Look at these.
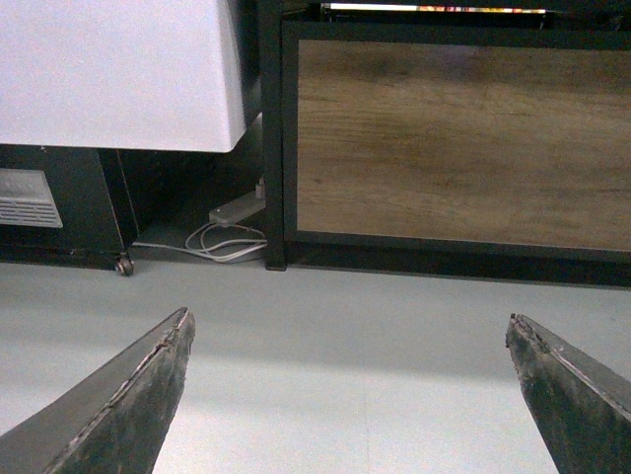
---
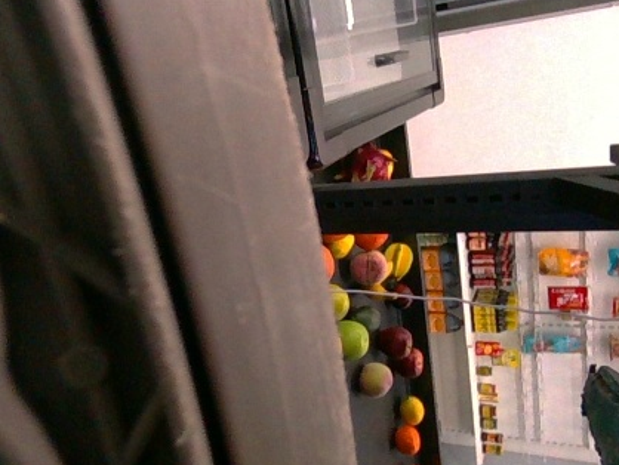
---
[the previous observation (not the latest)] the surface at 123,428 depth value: 7.0cm.
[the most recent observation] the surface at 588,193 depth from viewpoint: 60.1cm.
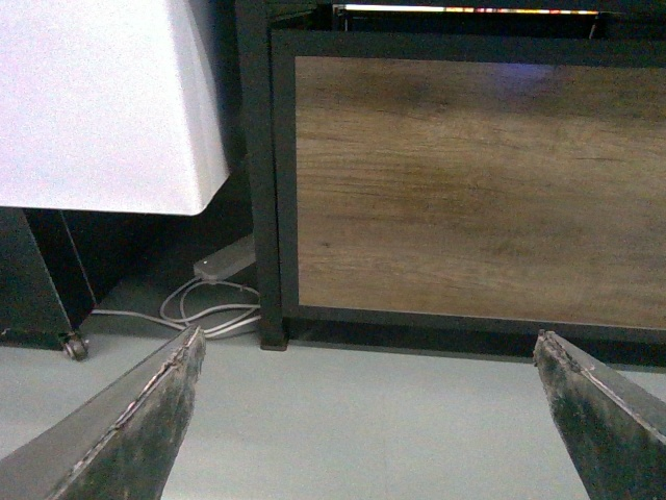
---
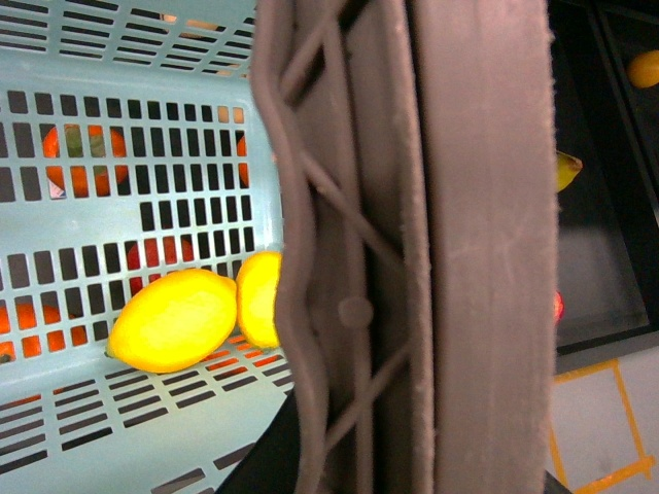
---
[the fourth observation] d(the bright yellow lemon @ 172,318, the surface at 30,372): 10.4cm.
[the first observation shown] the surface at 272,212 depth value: 90.7cm.
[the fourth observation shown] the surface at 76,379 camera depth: 27.8cm.
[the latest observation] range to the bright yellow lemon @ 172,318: 26.3cm.
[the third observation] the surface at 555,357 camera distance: 9.0cm.
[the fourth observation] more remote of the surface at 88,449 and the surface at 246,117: The surface at 246,117.
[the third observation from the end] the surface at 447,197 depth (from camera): 69.0cm.
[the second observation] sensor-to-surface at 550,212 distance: 65.7cm.
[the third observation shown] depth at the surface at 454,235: 61.2cm.
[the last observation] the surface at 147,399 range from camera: 25.5cm.
